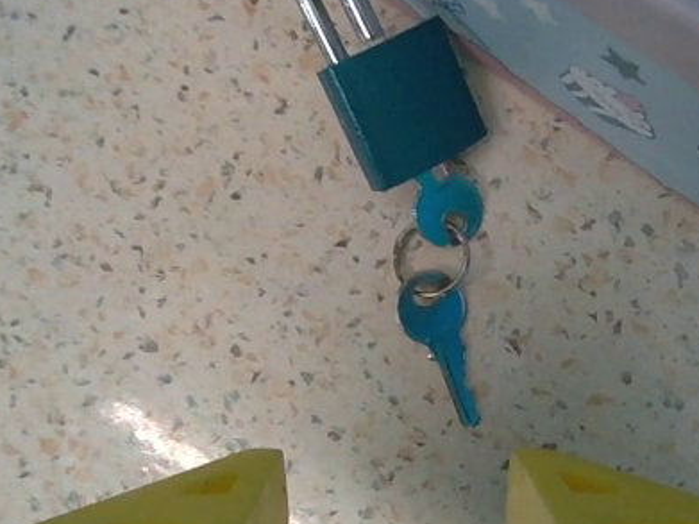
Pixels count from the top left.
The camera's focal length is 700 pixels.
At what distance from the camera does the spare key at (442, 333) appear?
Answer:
roughly 13.5 cm
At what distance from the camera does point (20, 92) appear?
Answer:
roughly 17.0 cm
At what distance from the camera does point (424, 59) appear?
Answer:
roughly 12.3 cm
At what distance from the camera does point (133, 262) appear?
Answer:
roughly 15.7 cm
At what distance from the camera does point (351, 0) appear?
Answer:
roughly 11.6 cm
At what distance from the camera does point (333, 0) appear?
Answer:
roughly 14.7 cm
